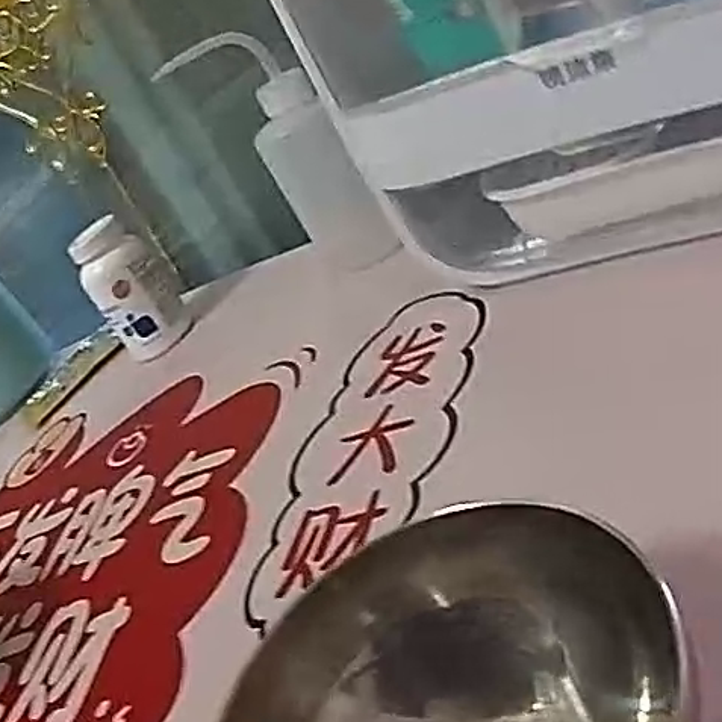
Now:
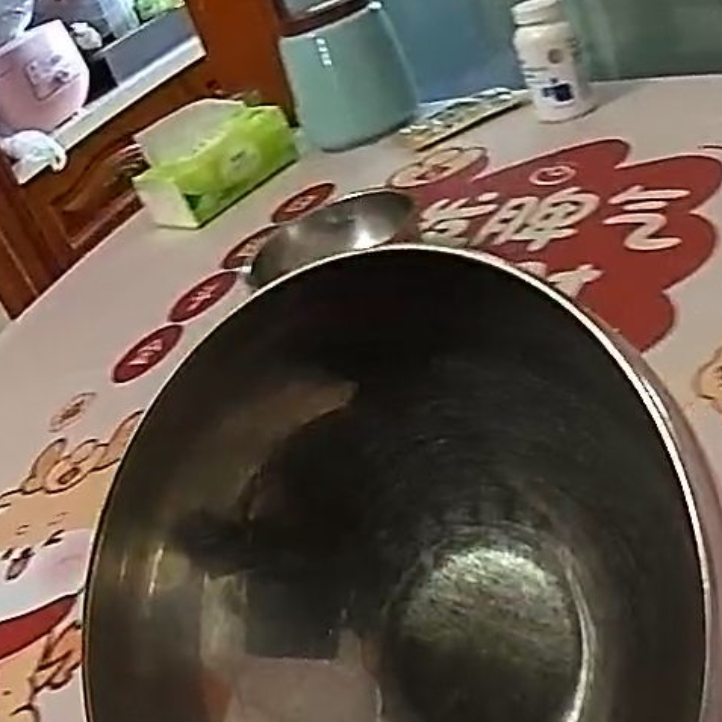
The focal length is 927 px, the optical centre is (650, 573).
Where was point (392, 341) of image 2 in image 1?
out of view
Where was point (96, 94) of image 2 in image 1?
out of view
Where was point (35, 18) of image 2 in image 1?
out of view
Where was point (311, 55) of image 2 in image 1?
out of view
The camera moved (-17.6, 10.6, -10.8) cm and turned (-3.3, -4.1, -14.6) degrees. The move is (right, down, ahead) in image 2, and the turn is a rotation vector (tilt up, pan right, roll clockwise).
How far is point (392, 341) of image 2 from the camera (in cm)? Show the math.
Match in image 1: out of view, so can't triangulate
Depth by eye: about 15.6 cm
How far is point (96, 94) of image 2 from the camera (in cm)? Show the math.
Match in image 1: out of view, so can't triangulate
Depth by eye: about 141.6 cm
